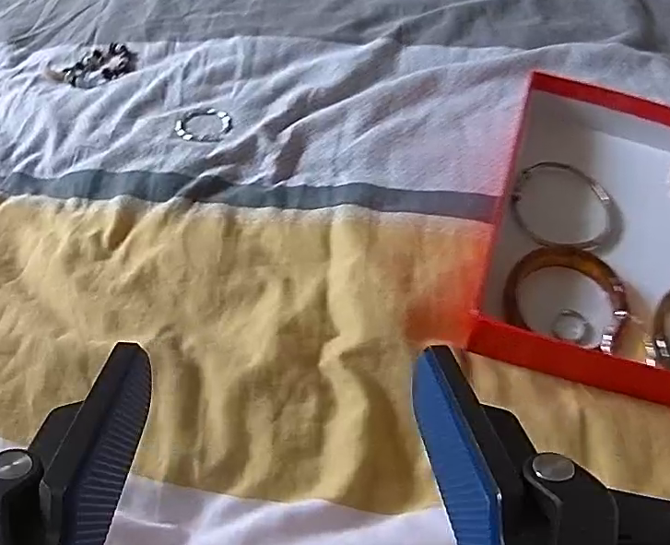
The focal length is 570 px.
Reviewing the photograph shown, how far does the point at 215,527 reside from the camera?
0.234m

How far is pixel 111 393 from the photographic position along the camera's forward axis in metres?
0.095

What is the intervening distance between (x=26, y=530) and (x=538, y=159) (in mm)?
368

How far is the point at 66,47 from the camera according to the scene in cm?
48.6

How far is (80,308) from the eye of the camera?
0.968ft

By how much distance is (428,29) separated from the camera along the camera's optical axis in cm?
47.3

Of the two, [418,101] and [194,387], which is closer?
[194,387]

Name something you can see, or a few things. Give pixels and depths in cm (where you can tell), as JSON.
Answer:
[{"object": "striped duvet", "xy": [178, 282], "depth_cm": 31.3}, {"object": "red shallow box", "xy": [519, 342], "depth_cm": 26.6}, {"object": "dark beaded bracelet", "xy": [97, 67]}, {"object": "small silver bracelet", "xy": [203, 123]}]

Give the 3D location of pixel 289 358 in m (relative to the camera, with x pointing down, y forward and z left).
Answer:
(0.043, 0.280, 0.022)

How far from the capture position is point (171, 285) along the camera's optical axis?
0.312 meters

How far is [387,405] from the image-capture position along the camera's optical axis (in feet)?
0.879

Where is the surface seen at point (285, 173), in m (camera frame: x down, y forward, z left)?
(-0.064, 0.367, 0.032)

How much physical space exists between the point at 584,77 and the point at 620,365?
0.268 m

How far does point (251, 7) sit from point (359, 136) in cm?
22.7

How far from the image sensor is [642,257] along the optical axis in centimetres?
31.8

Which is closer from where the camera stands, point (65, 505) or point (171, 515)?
point (65, 505)

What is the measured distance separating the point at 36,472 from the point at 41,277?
0.277m

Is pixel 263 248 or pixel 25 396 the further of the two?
pixel 263 248
